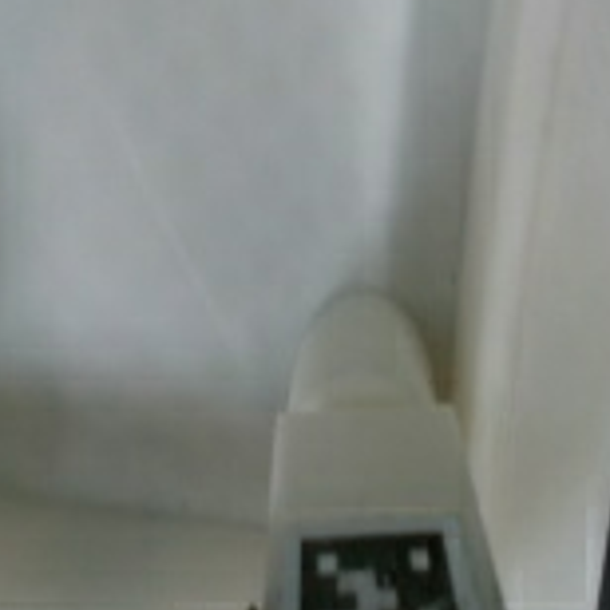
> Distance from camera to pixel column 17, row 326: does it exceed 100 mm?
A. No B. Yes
B.
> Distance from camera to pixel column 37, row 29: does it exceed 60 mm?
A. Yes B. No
A.
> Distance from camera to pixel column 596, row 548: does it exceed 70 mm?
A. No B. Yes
B.
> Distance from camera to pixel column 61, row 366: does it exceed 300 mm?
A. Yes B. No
B.
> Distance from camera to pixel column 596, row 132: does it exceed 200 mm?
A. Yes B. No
B.
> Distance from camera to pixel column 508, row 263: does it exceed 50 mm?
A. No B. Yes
B.
